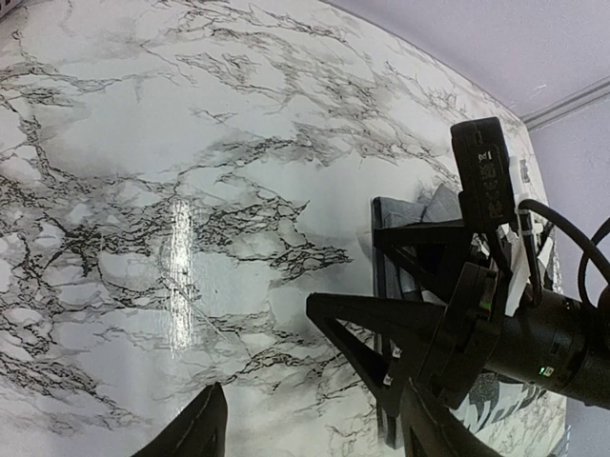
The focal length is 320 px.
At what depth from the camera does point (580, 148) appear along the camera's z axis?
531 mm

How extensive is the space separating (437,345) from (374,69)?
12.66 inches

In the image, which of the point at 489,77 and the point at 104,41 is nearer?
the point at 104,41

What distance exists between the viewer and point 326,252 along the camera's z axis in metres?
0.247

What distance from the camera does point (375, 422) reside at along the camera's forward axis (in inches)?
9.20

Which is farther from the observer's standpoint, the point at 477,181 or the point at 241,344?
the point at 241,344

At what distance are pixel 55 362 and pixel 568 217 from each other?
846mm

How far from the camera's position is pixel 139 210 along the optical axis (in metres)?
0.185

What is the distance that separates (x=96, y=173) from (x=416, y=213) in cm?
27.1

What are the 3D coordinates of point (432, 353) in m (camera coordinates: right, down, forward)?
(0.053, 0.052, 0.128)

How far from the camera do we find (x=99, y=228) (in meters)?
0.169

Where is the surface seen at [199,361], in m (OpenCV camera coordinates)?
(-0.070, 0.079, 0.183)

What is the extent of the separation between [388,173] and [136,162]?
0.224m

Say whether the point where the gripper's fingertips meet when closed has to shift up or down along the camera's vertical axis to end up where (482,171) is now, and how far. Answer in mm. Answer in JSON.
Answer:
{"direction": "up", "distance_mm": 81}

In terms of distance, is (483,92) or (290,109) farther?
(483,92)

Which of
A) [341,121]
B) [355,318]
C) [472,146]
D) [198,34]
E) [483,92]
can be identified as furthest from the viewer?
[483,92]

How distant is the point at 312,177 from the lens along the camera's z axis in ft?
0.843

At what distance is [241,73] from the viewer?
24.6cm

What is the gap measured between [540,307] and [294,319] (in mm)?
160

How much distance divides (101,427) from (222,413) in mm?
124

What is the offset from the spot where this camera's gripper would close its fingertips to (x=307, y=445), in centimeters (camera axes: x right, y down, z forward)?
(-0.4, 10.1, 10.9)

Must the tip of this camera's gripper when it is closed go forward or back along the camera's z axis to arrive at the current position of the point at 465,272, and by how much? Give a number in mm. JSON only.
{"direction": "forward", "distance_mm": 62}

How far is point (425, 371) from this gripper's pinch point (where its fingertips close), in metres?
0.064

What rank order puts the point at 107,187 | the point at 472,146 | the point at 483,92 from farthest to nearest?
the point at 483,92 → the point at 107,187 → the point at 472,146

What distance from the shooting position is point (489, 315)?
131mm

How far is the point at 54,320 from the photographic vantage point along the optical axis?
143 mm

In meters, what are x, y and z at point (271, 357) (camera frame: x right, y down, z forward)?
(-0.027, 0.083, 0.207)
